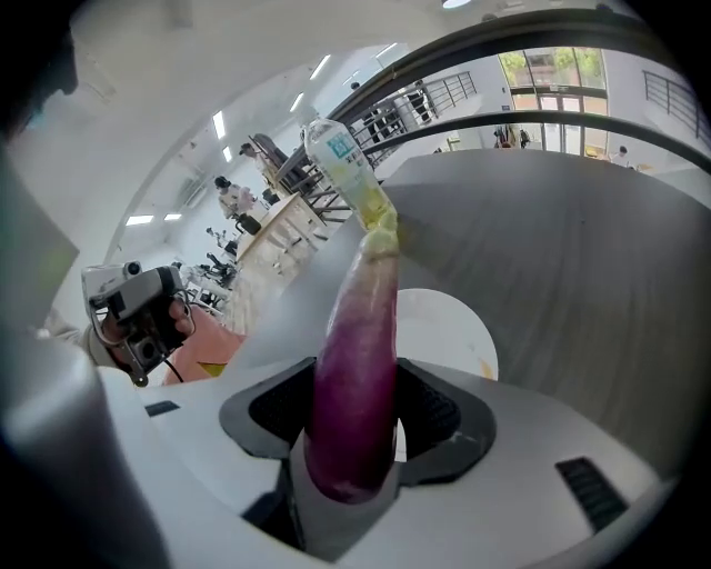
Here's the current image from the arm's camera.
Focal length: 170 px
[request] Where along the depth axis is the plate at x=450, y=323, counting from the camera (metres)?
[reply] 0.144 metres.
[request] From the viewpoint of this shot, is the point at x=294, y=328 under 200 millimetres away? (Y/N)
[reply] N.
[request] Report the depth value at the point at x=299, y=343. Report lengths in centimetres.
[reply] 25.6 centimetres.
